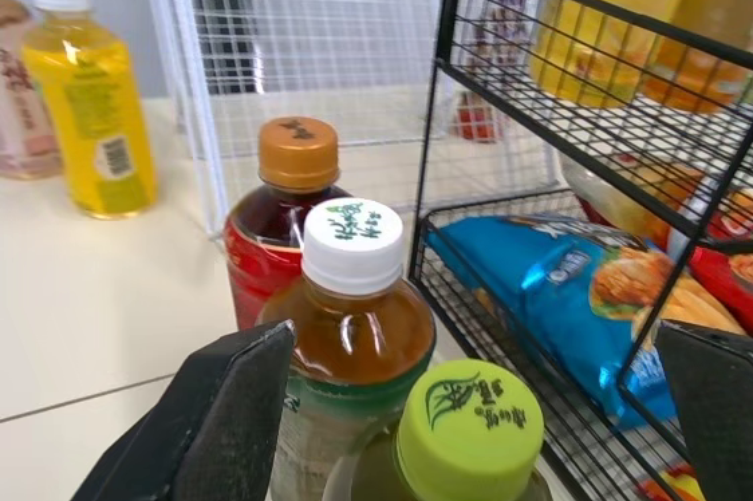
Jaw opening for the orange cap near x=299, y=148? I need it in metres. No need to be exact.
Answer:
0.03 m
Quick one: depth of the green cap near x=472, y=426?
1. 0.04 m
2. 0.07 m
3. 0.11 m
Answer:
3
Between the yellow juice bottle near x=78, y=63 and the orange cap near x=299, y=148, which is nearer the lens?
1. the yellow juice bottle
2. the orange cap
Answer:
2
